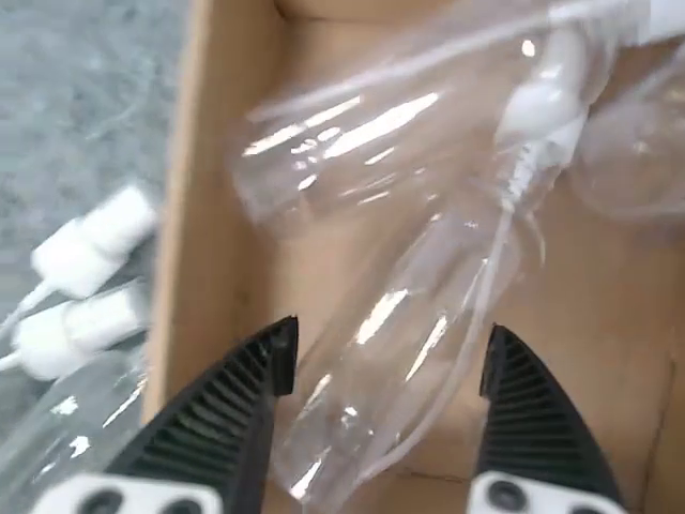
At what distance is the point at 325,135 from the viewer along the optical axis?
0.581 feet

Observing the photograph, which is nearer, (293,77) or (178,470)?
(178,470)

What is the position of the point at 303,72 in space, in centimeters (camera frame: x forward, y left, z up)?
(19.0, 1.9, 7.3)

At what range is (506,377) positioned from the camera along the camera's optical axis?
4.25 inches

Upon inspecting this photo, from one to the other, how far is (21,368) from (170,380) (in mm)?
98

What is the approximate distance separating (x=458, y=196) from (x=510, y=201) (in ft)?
0.060

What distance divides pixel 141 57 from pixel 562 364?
0.195 m

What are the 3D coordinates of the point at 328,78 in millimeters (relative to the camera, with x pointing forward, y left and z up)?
(185, 9, 69)

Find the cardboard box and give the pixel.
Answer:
(203, 214)

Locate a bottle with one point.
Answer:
[450, 252]

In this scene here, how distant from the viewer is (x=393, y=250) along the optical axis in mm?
183

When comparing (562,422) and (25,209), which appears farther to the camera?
(25,209)

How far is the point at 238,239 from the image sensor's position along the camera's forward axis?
173 millimetres

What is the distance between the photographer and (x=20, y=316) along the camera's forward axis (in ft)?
0.618

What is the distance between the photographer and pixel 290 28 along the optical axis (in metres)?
0.190

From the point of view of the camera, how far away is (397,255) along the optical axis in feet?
0.595

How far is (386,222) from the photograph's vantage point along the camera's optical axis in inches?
7.27

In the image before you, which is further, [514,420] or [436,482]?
[436,482]

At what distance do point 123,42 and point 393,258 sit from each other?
0.135m
